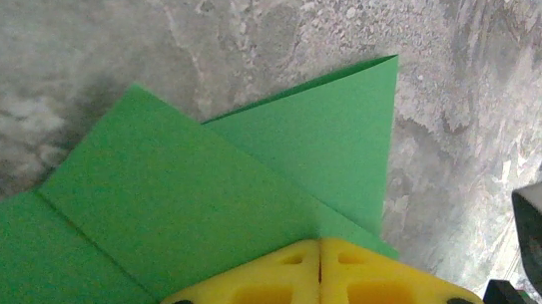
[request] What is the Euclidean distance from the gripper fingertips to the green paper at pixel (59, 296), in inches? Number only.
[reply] 2
